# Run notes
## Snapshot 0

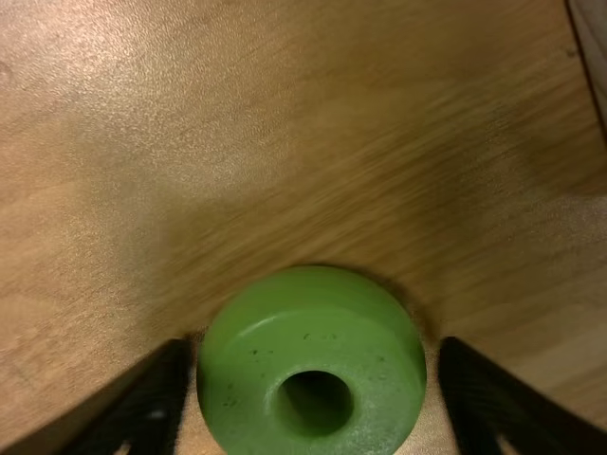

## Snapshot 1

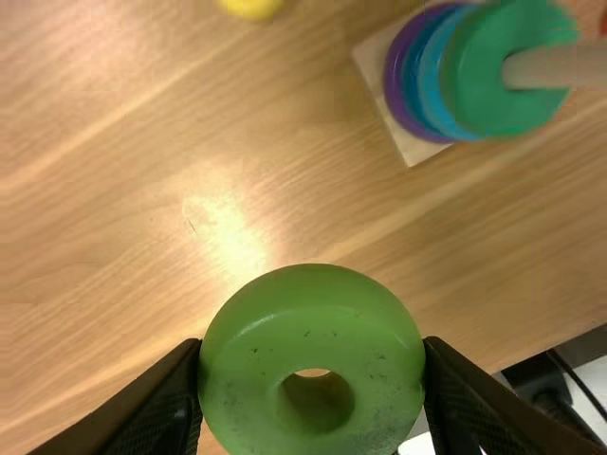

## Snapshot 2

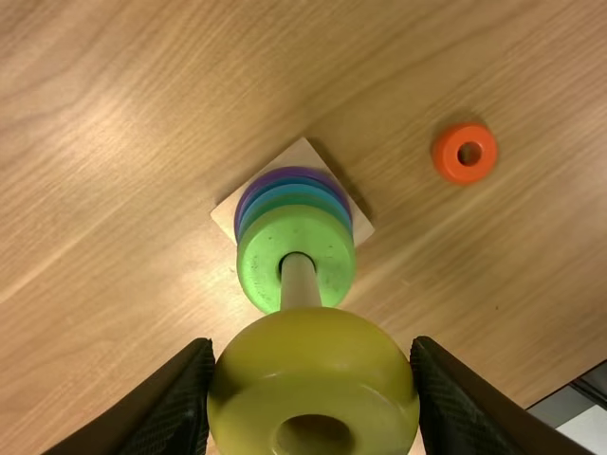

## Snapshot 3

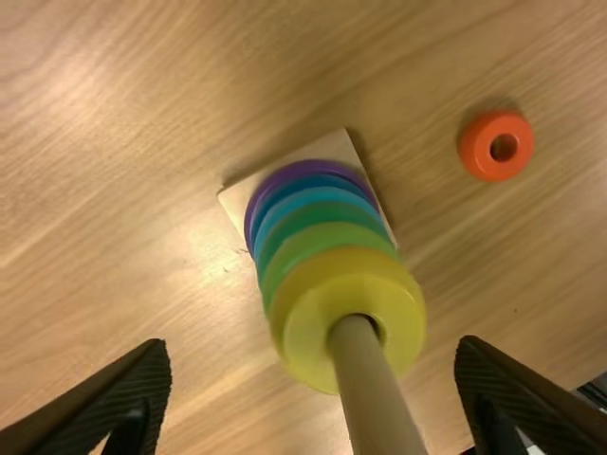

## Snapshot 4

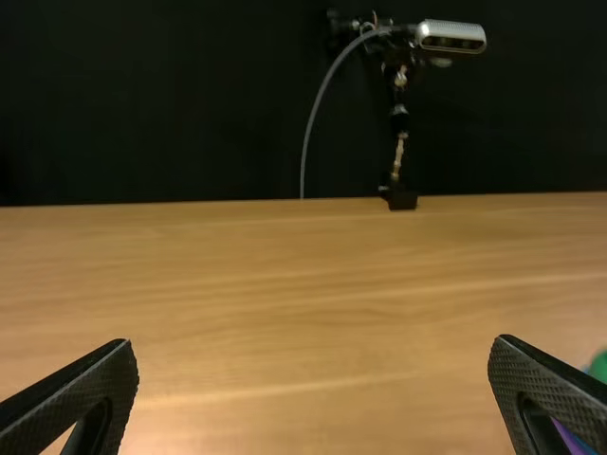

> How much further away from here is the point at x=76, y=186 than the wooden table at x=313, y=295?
Around 0.219 m.
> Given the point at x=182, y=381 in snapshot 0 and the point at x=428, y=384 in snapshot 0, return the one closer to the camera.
The point at x=182, y=381 in snapshot 0.
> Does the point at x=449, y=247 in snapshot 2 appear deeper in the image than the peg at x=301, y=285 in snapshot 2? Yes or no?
Yes.
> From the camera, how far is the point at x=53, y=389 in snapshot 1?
Around 0.319 m.
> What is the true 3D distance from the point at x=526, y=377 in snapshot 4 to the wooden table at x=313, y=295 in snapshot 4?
Around 0.366 m.
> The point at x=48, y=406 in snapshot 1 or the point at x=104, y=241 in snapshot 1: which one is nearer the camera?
The point at x=104, y=241 in snapshot 1.
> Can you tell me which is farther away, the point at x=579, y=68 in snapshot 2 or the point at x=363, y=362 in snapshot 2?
The point at x=579, y=68 in snapshot 2.
